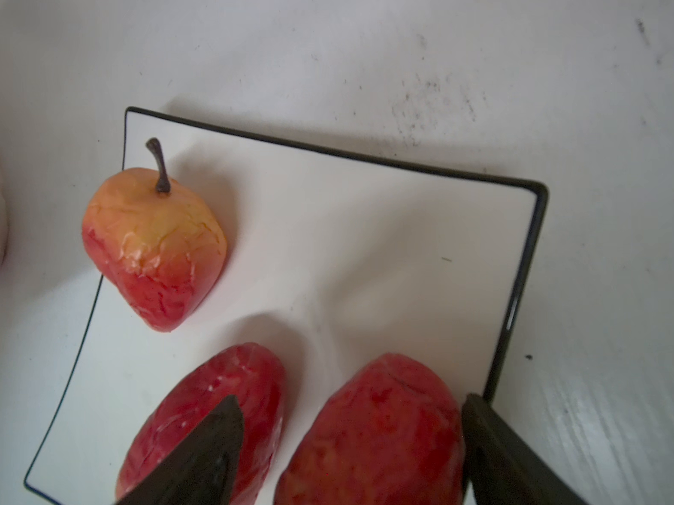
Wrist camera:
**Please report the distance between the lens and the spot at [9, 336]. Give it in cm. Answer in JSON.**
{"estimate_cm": 25.4}

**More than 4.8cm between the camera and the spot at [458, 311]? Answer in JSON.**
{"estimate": true}

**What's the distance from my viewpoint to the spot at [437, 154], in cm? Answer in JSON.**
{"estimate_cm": 12.4}

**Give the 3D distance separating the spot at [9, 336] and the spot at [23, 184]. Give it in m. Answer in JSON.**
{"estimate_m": 0.121}

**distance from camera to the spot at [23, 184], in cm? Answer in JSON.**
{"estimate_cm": 26.5}

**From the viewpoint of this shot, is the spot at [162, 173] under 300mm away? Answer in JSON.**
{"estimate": true}

